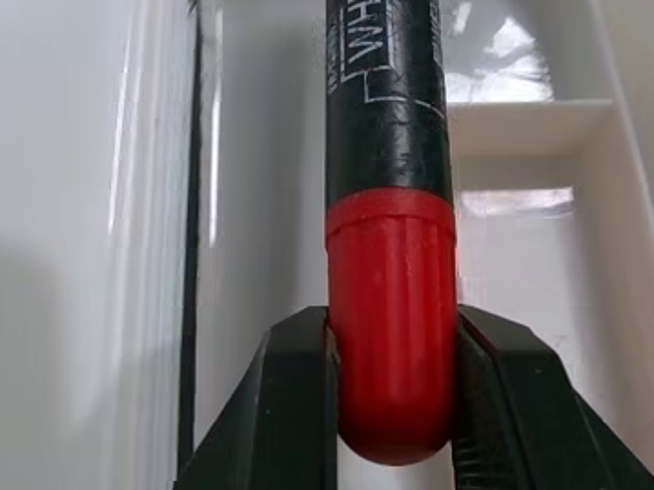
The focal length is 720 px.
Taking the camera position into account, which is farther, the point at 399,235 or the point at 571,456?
the point at 399,235

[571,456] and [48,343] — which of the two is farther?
[48,343]

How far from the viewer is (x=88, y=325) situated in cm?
12.6

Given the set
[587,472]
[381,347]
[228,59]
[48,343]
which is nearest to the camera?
[587,472]

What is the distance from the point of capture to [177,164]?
150 mm

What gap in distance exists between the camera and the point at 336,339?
92 mm

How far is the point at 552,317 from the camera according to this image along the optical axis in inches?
5.75

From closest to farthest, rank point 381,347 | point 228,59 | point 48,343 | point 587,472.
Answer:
point 587,472, point 381,347, point 48,343, point 228,59

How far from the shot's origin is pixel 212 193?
15.1cm

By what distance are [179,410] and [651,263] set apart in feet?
0.310

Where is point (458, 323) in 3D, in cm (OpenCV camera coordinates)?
(1.7, 1.0, 9.3)

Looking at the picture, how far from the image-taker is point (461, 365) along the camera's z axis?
88 millimetres

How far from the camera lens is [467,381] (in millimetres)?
84

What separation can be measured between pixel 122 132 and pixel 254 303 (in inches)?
1.73

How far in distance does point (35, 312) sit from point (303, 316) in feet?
0.172

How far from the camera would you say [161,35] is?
16.1 cm

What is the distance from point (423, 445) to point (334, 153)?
4.4cm

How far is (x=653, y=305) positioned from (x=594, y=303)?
0.013 meters

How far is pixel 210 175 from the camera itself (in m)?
0.153

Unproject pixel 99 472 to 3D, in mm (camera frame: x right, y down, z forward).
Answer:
(-38, 38, 117)

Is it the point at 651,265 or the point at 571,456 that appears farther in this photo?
the point at 651,265

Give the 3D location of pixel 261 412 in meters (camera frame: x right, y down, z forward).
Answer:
(-0.006, 0.017, 0.071)
